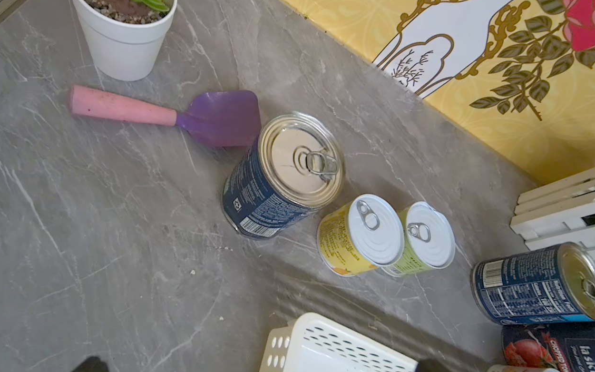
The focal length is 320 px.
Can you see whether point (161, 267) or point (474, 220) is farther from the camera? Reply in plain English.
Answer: Comparing point (474, 220) and point (161, 267), the more distant object is point (474, 220).
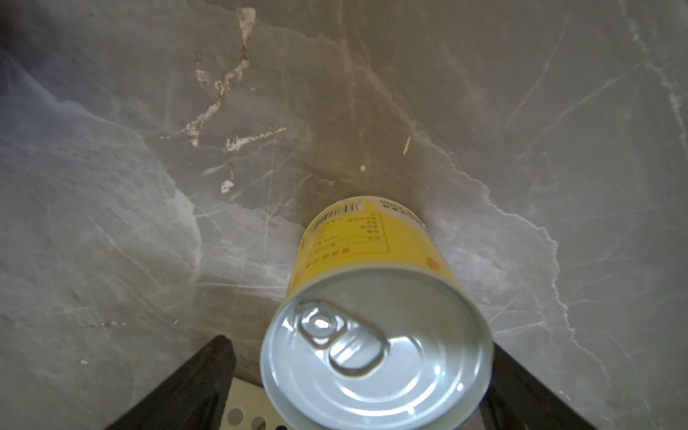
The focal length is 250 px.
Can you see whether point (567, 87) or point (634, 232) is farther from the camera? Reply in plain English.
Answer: Comparing point (634, 232) and point (567, 87), the more distant object is point (634, 232).
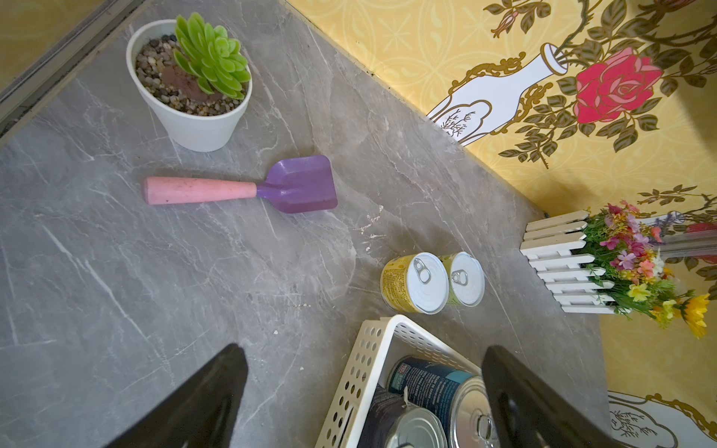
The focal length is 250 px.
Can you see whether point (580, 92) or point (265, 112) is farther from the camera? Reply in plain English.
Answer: Comparing point (265, 112) and point (580, 92), the more distant object is point (580, 92).
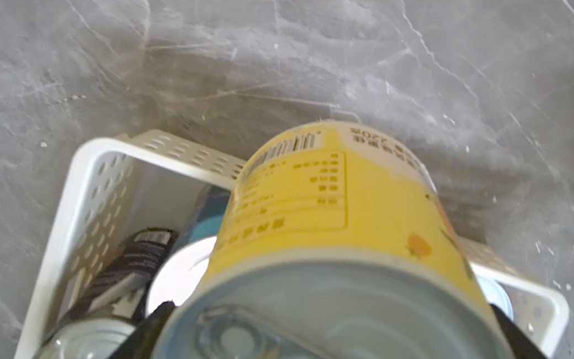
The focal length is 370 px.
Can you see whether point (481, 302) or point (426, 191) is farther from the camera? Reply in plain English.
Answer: Comparing point (426, 191) and point (481, 302), the more distant object is point (426, 191).
